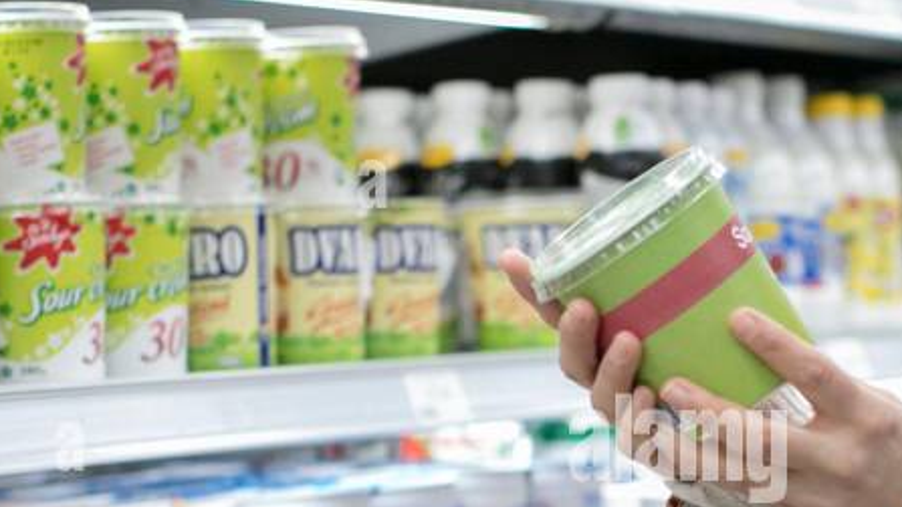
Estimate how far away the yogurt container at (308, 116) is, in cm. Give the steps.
Edge pixels: (313, 27), (313, 206)
True span ≈ 15.9 cm
Span in the image = 206 − 27 = 179 px
Focal length ≈ 2570 px
Depth = focal length × true span / span in the image = 2570 × 15.9 / 179 = 228.3 cm
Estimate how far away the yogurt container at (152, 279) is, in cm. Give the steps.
Edge pixels: (147, 201), (148, 377)
True span ≈ 14.1 cm
Span in the image = √((148 − 147)² + (377 − 201)²) = 176 px
Depth = focal length × true span / span in the image = 2570 × 14.1 / 176 = 205.9 cm
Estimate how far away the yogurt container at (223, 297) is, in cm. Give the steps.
Edge pixels: (228, 204), (227, 371)
True span ≈ 14.0 cm
Span in the image = √((228 − 227)² + (371 − 204)²) = 167 px
Depth = focal length × true span / span in the image = 2570 × 14.0 / 167 = 215.4 cm
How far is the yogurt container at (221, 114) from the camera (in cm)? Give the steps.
Edge pixels: (221, 21), (221, 204)
True span ≈ 15.4 cm
Span in the image = 204 − 21 = 183 px
Depth = focal length × true span / span in the image = 2570 × 15.4 / 183 = 216.3 cm
